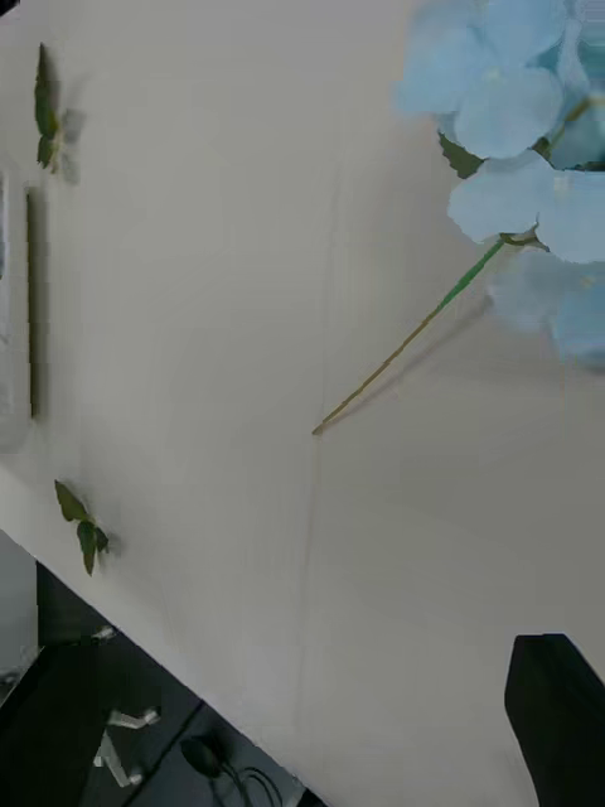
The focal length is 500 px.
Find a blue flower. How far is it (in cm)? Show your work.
Pixel: (485, 66)
Edges: (406, 66), (560, 82)
Size in pixels = sqrt((560 - 406)**2 + (82 - 66)**2) = 155 px
Actual size ~ 5.8 cm
Depth = focal length * actual size / size in pixels = 500 * 5.8 / 155 = 18.7 cm
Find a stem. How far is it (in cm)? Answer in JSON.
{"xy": [498, 245], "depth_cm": 25.5}
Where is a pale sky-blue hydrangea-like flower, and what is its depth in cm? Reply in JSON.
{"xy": [567, 214], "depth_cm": 16.3}
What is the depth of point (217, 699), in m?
0.479
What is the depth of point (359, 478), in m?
0.340
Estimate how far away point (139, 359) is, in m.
0.497
